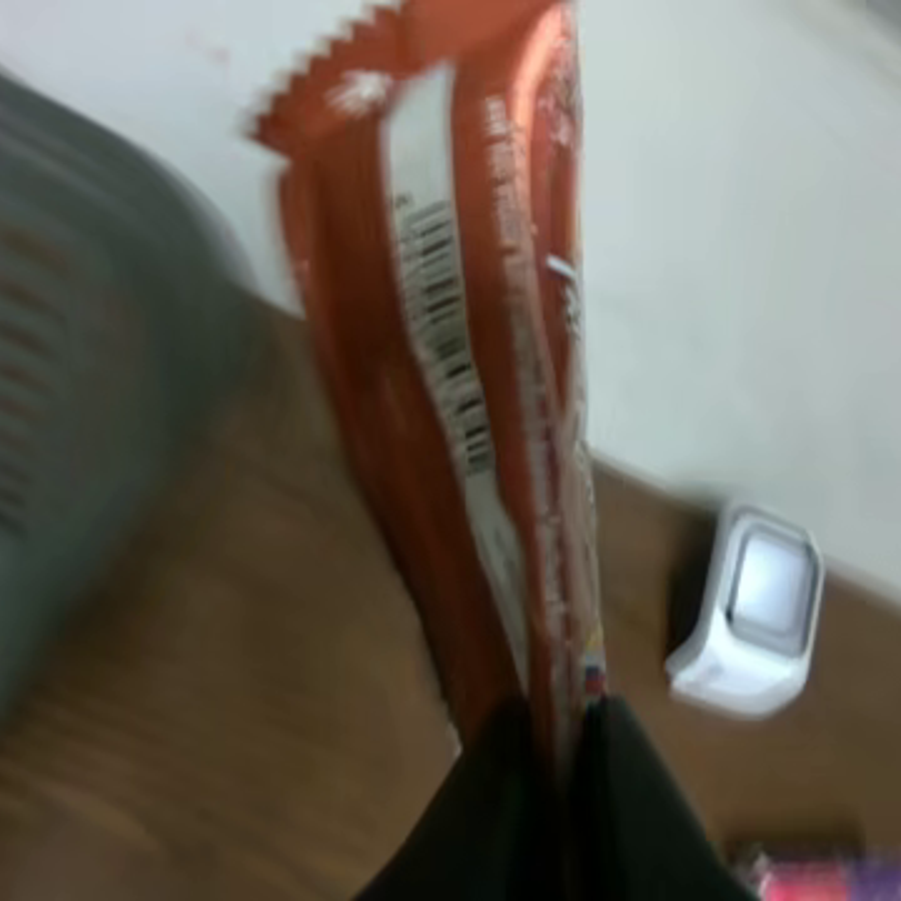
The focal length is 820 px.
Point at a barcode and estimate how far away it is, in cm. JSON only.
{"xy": [431, 254], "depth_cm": 10.1}
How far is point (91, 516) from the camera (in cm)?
46.4
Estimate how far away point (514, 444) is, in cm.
9.4
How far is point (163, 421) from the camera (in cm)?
51.5
